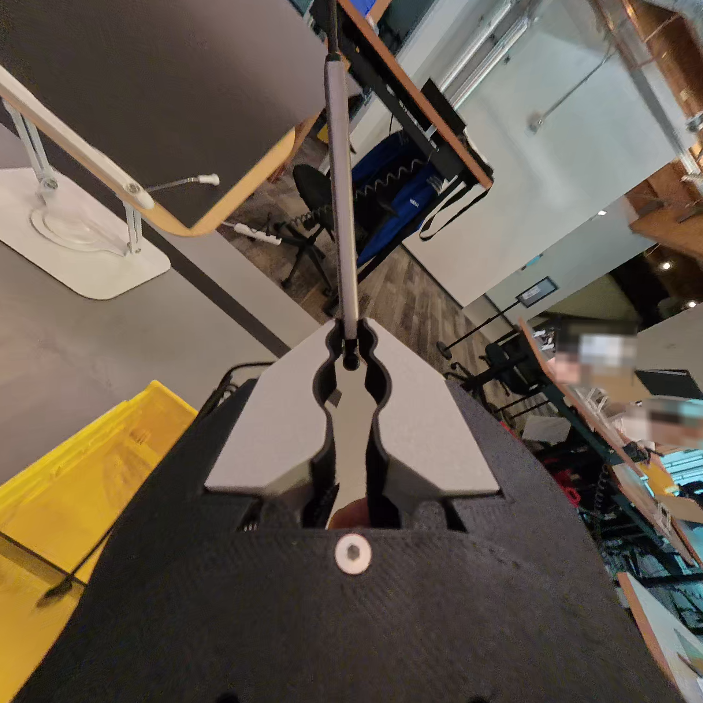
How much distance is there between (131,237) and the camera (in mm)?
437

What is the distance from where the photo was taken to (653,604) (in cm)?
100.9

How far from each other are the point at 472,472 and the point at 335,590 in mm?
38

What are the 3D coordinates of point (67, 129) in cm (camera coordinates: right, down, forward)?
(-29.9, -23.5, 31.1)

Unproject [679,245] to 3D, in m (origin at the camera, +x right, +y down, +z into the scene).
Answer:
(5.229, -1.696, 4.703)

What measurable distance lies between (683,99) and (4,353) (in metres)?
5.073

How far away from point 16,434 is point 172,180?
318 millimetres

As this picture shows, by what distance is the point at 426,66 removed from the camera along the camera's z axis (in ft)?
10.881

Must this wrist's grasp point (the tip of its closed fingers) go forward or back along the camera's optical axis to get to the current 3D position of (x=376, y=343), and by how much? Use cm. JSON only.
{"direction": "back", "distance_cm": 3.9}

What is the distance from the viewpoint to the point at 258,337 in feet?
1.911

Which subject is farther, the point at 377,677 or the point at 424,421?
the point at 424,421

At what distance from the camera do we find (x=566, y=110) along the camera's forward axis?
10.968 ft

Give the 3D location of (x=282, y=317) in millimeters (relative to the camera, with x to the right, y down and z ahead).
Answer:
(-155, -76, 665)

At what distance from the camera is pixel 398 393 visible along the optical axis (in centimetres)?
8.9

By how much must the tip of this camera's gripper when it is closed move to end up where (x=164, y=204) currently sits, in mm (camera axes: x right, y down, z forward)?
(-227, -163, 205)

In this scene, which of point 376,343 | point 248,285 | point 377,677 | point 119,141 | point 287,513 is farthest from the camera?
point 248,285

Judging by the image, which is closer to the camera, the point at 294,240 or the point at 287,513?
the point at 287,513

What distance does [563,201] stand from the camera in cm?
379.9

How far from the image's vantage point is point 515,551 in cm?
5.4

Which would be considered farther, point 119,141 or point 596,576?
point 119,141

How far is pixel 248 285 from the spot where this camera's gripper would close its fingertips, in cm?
55.8

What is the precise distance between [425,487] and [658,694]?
0.039m

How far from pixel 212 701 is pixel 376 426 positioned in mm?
54

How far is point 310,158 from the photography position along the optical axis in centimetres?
387.6

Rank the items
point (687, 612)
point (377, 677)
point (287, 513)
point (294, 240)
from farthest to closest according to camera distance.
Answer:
1. point (687, 612)
2. point (294, 240)
3. point (287, 513)
4. point (377, 677)

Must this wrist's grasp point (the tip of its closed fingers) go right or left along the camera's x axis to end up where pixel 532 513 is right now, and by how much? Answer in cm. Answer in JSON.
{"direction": "right", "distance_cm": 3.6}

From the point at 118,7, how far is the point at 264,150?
0.676 ft
